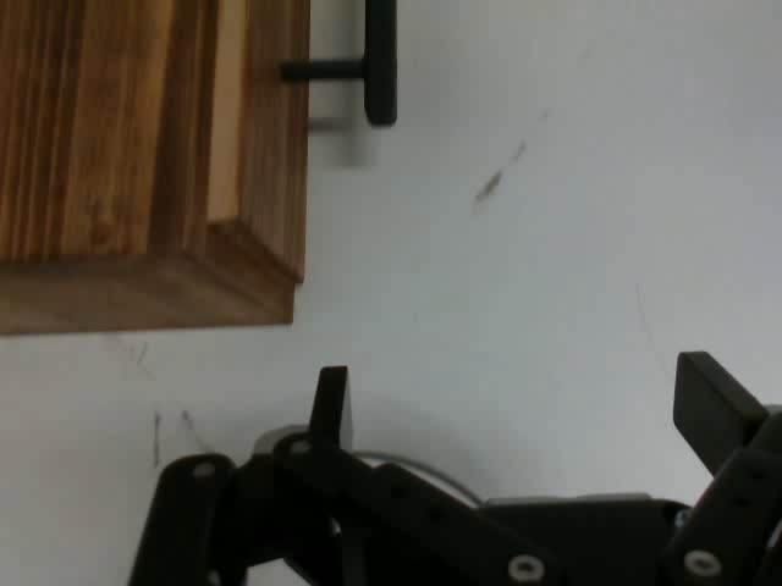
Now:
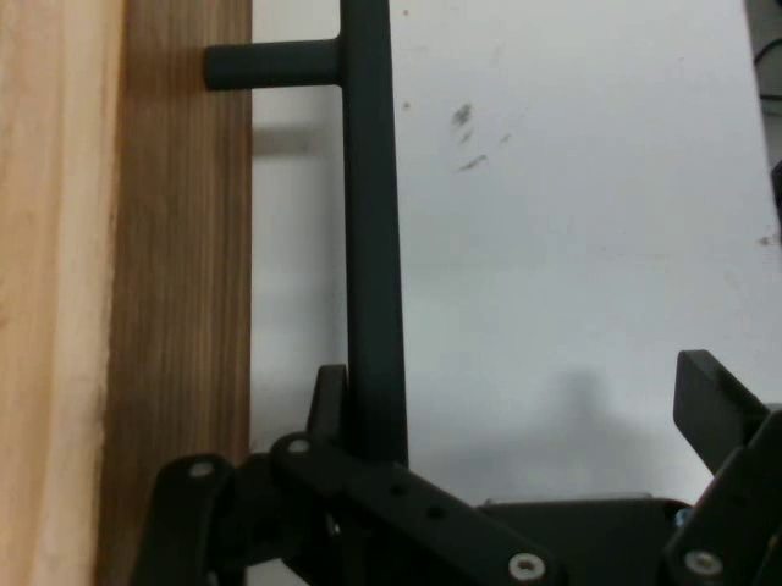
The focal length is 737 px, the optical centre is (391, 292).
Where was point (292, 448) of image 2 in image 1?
on the gripper
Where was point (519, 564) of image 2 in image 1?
on the gripper
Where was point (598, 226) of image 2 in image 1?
out of view
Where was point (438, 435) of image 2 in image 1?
[724, 94]
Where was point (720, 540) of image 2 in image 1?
on the gripper
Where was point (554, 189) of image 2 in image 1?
out of view
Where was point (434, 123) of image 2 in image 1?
out of view
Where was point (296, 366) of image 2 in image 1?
[629, 56]
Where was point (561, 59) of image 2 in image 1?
out of view
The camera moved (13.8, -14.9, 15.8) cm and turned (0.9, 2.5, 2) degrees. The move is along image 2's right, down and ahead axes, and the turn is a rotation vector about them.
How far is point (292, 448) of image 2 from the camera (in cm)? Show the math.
Same point in image 1: it moves with the camera, so can't triangulate
Depth by eye ≈ 13.4 cm
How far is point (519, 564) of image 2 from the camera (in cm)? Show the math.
Same point in image 1: it moves with the camera, so can't triangulate
Depth by eye ≈ 9.4 cm
